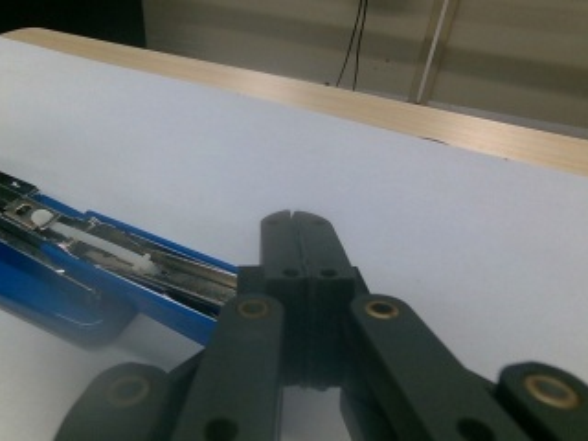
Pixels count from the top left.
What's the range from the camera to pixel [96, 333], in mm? ~142 mm
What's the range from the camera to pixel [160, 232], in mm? ~195 mm
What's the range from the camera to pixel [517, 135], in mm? ~343 mm
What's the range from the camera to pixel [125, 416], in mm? ~47 mm
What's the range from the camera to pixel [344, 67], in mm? ~1351 mm
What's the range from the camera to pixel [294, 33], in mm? ~1337 mm
